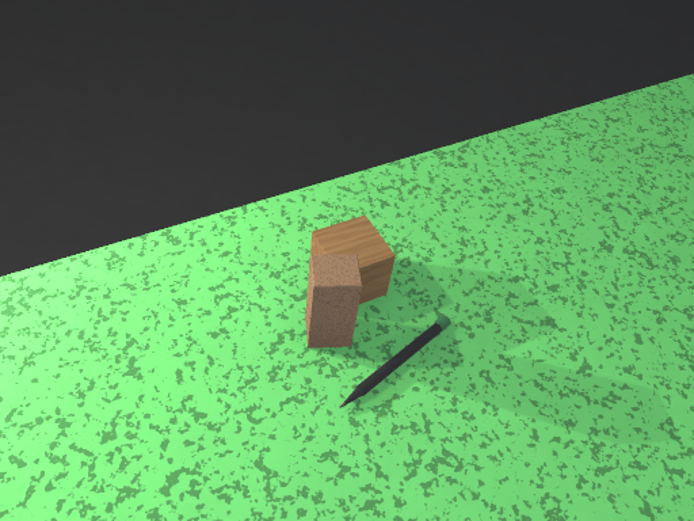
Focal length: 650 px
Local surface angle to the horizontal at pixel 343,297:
90 deg
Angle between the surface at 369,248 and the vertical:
90 deg
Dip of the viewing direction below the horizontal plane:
48 deg
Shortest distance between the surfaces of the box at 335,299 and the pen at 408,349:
3.6 centimetres
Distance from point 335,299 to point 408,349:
9.9 centimetres
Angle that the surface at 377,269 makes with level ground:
89 deg
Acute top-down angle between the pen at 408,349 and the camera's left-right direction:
44 deg
